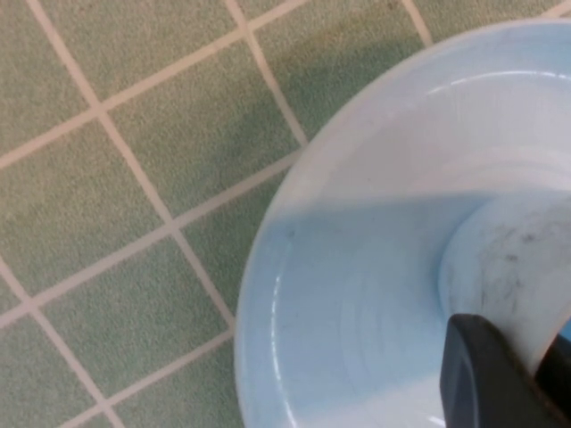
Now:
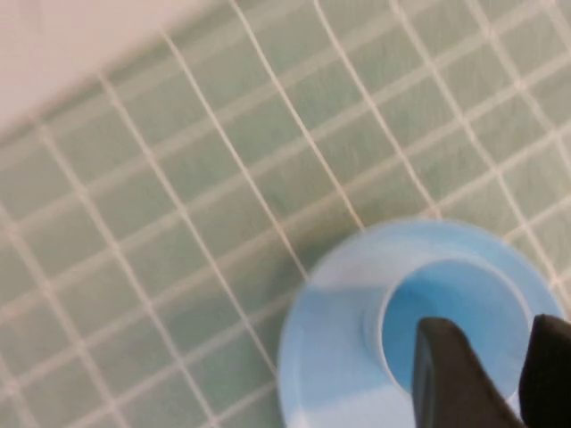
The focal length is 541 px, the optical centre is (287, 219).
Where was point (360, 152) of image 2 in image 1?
out of view
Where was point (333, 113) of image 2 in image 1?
out of view
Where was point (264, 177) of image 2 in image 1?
out of view
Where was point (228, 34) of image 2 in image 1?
out of view
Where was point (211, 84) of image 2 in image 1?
out of view
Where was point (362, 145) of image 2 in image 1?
out of view
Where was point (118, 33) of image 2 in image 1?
out of view
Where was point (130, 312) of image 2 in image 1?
out of view
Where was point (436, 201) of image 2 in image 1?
out of view
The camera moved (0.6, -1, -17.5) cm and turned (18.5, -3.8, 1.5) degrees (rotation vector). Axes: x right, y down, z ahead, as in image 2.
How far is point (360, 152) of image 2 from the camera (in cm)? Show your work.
Match in image 1: out of view, so can't triangulate
Depth by eye ~ 37.5 cm
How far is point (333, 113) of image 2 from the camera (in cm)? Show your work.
Match in image 1: out of view, so can't triangulate
Depth by eye ~ 37.7 cm
